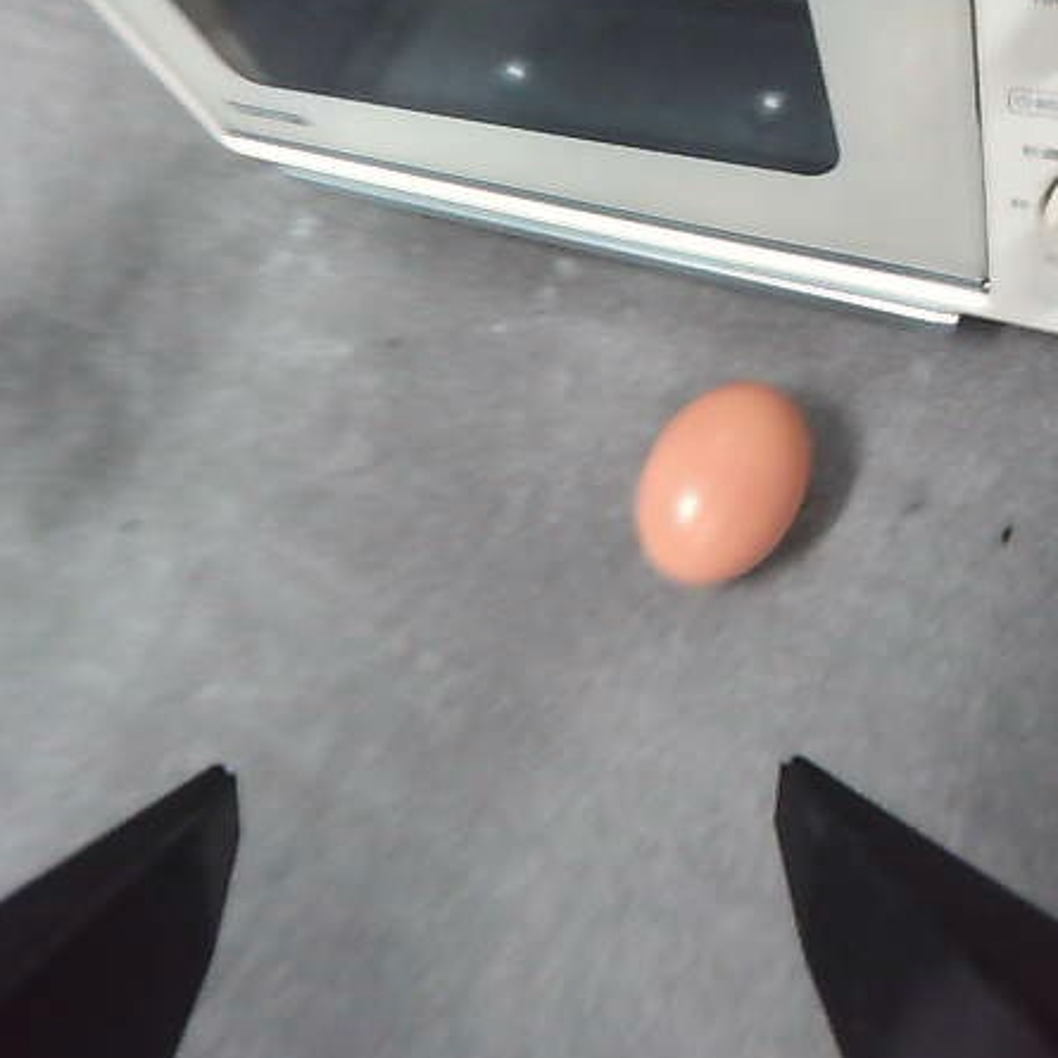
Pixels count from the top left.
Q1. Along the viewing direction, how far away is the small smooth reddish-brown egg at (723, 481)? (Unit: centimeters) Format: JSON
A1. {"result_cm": 28.3}

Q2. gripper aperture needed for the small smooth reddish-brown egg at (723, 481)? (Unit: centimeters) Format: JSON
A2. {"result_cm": 4.4}

